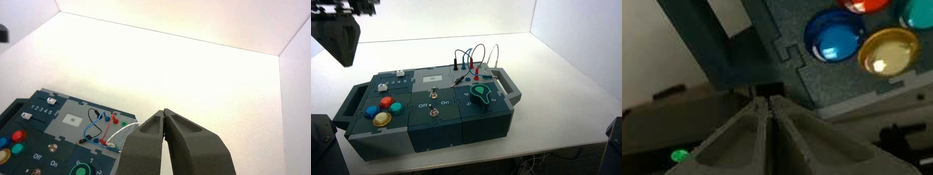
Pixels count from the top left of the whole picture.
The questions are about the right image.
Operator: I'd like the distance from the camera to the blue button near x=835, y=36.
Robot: 0.229 m
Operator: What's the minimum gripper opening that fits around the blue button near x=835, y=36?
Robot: 0.032 m
